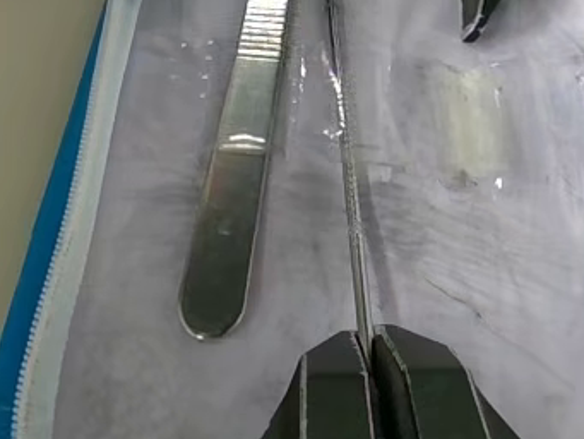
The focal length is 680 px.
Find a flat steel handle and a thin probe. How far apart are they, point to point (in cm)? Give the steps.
Flat steel handle: pixel (233, 160), depth ≈ 13.1 cm
Thin probe: pixel (346, 179), depth ≈ 13.2 cm
Difference in the image plane ≈ 2.2 cm
Depth difference = 13.2 - 13.1 = 0.1 cm
Total distance = √(difference in the image plane² + depth difference²) = √(2.2² + 0.1²) = 2.2 cm
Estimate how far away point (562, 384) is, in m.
0.119
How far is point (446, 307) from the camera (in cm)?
12.4
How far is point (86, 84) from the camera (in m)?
0.142
